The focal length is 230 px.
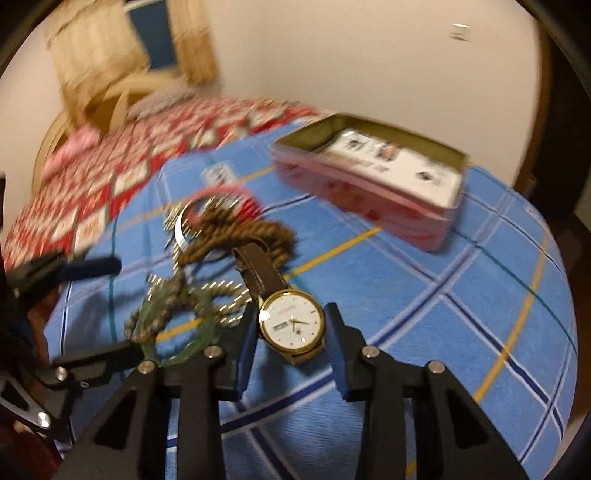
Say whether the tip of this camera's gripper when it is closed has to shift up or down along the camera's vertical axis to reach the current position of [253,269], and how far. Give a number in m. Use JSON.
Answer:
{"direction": "up", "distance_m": 0.026}

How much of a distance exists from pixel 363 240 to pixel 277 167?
0.126 meters

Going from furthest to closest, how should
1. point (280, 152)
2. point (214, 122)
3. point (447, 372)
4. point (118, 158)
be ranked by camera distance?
1. point (118, 158)
2. point (214, 122)
3. point (280, 152)
4. point (447, 372)

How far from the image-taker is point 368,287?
15.2 centimetres

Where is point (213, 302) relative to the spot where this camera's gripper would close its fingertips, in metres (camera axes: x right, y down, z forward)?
(-0.056, 0.000, 0.027)

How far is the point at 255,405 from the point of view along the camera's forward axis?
0.105 metres

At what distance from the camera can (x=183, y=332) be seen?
141mm

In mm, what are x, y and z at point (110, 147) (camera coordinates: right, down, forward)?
(-892, -523, 776)

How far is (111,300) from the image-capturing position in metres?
0.157

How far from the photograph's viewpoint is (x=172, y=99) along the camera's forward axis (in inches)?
51.49

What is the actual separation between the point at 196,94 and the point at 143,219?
1825 mm

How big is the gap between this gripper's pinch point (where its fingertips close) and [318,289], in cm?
3.5

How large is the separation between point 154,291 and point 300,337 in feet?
0.438

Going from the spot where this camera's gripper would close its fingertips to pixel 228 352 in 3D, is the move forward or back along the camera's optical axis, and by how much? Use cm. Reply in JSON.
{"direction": "back", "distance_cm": 5.4}

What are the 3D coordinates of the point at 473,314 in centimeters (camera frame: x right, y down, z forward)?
(13.5, 4.5, 11.9)

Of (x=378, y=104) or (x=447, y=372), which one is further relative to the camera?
(x=378, y=104)

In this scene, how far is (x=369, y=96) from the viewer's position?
3.661 ft

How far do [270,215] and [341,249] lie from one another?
0.259 ft

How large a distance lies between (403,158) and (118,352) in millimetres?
344

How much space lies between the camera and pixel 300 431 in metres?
0.093

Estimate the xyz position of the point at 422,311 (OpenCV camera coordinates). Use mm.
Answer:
(91, 41, 131)

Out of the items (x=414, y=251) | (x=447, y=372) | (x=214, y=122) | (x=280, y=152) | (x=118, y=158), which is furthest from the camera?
(x=118, y=158)

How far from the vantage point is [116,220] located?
0.238m

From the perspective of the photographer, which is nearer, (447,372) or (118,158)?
(447,372)

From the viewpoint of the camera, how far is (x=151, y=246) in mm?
202

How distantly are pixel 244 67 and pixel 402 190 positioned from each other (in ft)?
8.017

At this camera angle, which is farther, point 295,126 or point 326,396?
point 295,126
